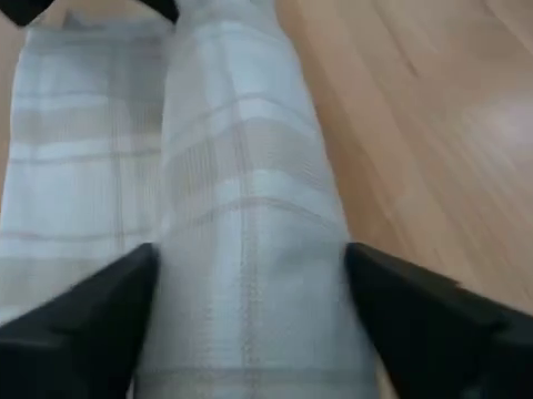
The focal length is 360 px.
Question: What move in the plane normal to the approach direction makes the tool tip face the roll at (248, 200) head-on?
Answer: Left 0.0 in, up 0.8 in.

